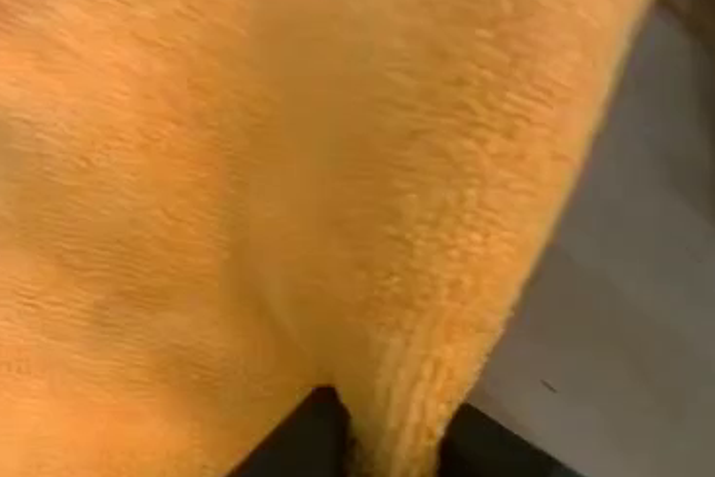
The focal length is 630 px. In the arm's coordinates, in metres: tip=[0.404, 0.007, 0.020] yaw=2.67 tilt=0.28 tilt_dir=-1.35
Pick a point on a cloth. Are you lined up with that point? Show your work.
Cloth: at (384, 437)
Where the gripper would land: (382, 409)
Error right in the picture ≈ 0.002 m
Error up in the picture ≈ 0.001 m
Picture right, in the arm's axes = (cos(yaw), sin(yaw)) = (cos(2.67), sin(2.67)) = (-0.891, 0.454)
Picture up, in the arm's axes = (-sin(yaw), cos(yaw)) = (-0.454, -0.891)
Move = error right × picture right + error up × picture up = 0.002 × (-0.891, 0.454) + 0.001 × (-0.454, -0.891) = (-0.002, 0.000) m
Target = tip + move = (0.404, 0.007) + (-0.002, 0.000) = (0.402, 0.007) m
Length of the move = √((-0.002)² + 0.000²) = 0.002 m
Lined up (within 0.02 m)? 0.002 < 0.02, so yes
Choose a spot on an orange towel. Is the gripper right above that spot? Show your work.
Orange towel: at (400, 372)
Where the gripper would land: (382, 409)
Error right in the picture ≈ 0.003 m
Error up in the picture ≈ 0.011 m
Picture right, in the arm's axes = (cos(yaw), sin(yaw)) = (cos(2.67), sin(2.67)) = (-0.891, 0.454)
Picture up, in the arm's axes = (-sin(yaw), cos(yaw)) = (-0.454, -0.891)
Move = error right × picture right + error up × picture up = 0.003 × (-0.891, 0.454) + 0.011 × (-0.454, -0.891) = (-0.008, -0.008) m
Target = tip + move = (0.404, 0.007) + (-0.008, -0.008) = (0.396, -0.001) m
Length of the move = √((-0.008)² + (-0.008)²) = 0.011 m
Lined up (within 0.02 m)? 0.011 < 0.02, so yes
